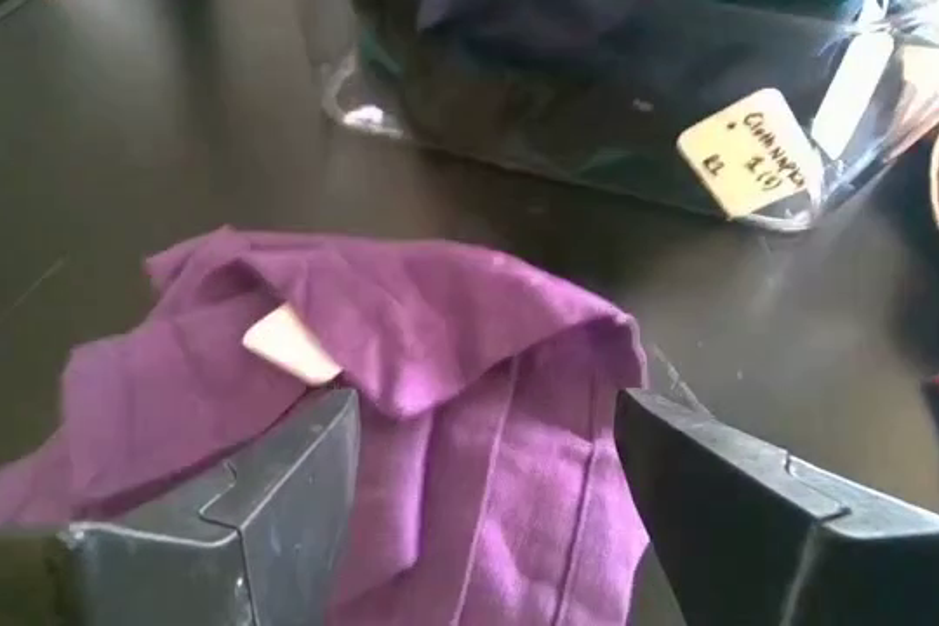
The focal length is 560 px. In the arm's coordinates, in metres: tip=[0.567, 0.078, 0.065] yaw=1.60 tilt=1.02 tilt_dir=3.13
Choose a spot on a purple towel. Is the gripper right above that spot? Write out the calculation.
Purple towel: at (399, 400)
Where the gripper would land: (478, 464)
Gap right in the picture ≈ -0.019 m
Gap up in the picture ≈ 0.010 m
Picture right, in the arm's axes = (cos(yaw), sin(yaw)) = (cos(1.60), sin(1.60)) = (-0.029, 1.000)
Picture up, in the arm's axes = (-sin(yaw), cos(yaw)) = (-1.000, -0.029)
Move = gap right × picture right + gap up × picture up = -0.019 × (-0.029, 1.000) + 0.010 × (-1.000, -0.029) = (-0.009, -0.019) m
New position = tip + move = (0.567, 0.078) + (-0.009, -0.019) = (0.558, 0.059) m
Distance to move = √((-0.009)² + (-0.019)²) = 0.021 m
Lined up (within 0.02 m)? 0.021 ≥ 0.02, so no
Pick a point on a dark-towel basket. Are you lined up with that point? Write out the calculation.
Dark-towel basket: at (606, 87)
Where the gripper would land: (478, 464)
Gap right in the picture ≈ 0.049 m
Gap up in the picture ≈ 0.134 m
Picture right, in the arm's axes = (cos(yaw), sin(yaw)) = (cos(1.60), sin(1.60)) = (-0.029, 1.000)
Picture up, in the arm's axes = (-sin(yaw), cos(yaw)) = (-1.000, -0.029)
Move = gap right × picture right + gap up × picture up = 0.049 × (-0.029, 1.000) + 0.134 × (-1.000, -0.029) = (-0.135, 0.045) m
New position = tip + move = (0.567, 0.078) + (-0.135, 0.045) = (0.432, 0.123) m
Distance to move = √((-0.135)² + 0.045²) = 0.142 m
Lined up (within 0.02 m)? 0.142 ≥ 0.02, so no
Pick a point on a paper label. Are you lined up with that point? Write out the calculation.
Paper label: at (753, 146)
Where the gripper would land: (478, 464)
Gap right in the picture ≈ 0.102 m
Gap up in the picture ≈ 0.117 m
Picture right, in the arm's axes = (cos(yaw), sin(yaw)) = (cos(1.60), sin(1.60)) = (-0.029, 1.000)
Picture up, in the arm's axes = (-sin(yaw), cos(yaw)) = (-1.000, -0.029)
Move = gap right × picture right + gap up × picture up = 0.102 × (-0.029, 1.000) + 0.117 × (-1.000, -0.029) = (-0.120, 0.099) m
New position = tip + move = (0.567, 0.078) + (-0.120, 0.099) = (0.447, 0.177) m
Distance to move = √((-0.120)² + 0.099²) = 0.156 m
Lined up (within 0.02 m)? 0.156 ≥ 0.02, so no
